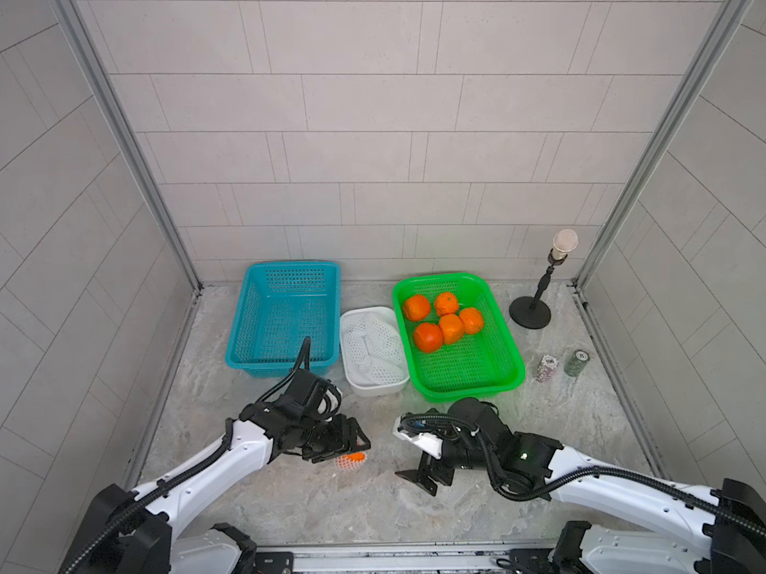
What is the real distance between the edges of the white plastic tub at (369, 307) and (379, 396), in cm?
22.3
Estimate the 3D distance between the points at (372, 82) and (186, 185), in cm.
52.0
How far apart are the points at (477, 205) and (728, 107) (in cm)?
51.0
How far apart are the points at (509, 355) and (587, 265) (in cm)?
46.1
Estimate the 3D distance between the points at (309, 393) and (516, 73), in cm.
75.4
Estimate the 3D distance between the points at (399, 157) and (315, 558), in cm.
87.4
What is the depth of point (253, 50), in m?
0.791
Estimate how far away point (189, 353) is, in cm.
105.8
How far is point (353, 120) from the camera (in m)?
0.898
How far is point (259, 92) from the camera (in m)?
0.854
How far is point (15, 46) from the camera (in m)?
0.618
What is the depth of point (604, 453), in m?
0.890
